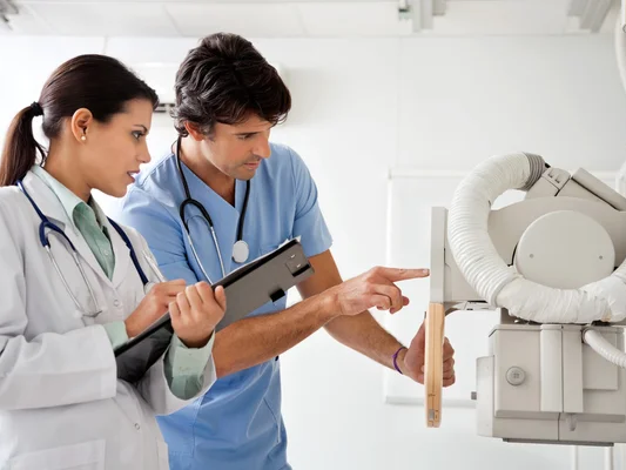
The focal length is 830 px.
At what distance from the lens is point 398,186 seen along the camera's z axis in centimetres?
376

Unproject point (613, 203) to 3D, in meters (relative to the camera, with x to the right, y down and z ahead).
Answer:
(0.52, -0.05, 1.45)

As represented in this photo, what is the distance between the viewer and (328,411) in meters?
3.69

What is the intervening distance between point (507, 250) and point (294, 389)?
245 centimetres

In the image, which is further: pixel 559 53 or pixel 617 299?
pixel 559 53

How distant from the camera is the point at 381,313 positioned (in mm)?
3663

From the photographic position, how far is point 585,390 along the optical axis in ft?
4.50

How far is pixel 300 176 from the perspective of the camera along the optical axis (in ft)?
7.00

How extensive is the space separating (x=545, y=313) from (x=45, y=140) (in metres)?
0.89

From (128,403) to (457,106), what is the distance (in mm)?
2829

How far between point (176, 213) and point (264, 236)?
0.77 feet

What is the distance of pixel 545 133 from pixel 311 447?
5.76 ft

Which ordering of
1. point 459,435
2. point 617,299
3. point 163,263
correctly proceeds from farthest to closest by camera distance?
point 459,435 > point 163,263 > point 617,299

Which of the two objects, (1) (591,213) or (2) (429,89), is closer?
(1) (591,213)

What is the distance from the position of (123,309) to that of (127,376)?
110mm

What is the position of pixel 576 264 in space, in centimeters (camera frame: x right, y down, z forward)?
(43, 5, 135)

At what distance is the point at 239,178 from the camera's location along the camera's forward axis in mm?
1937

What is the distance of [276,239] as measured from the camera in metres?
2.06

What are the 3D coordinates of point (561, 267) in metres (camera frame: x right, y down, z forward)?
(0.40, 0.05, 1.35)

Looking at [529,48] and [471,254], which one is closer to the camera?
[471,254]

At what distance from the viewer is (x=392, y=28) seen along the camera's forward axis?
380 cm

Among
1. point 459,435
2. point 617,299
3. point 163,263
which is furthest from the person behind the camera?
point 459,435

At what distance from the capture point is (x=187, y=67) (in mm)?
1907
